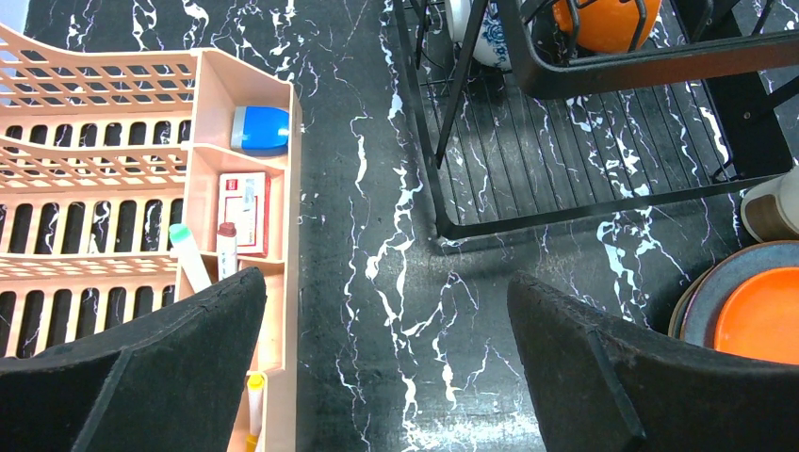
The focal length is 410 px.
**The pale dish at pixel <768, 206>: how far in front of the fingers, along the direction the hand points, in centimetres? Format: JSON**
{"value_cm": 16}

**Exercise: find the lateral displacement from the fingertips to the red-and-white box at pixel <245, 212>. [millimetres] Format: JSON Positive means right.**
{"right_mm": -117}

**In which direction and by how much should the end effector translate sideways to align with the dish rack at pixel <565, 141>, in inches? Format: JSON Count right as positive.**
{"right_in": 7}

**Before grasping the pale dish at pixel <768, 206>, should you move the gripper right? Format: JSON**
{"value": true}

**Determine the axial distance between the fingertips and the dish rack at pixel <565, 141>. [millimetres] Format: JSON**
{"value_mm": 237}

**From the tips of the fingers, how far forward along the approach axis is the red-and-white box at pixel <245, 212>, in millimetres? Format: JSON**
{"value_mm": 141}

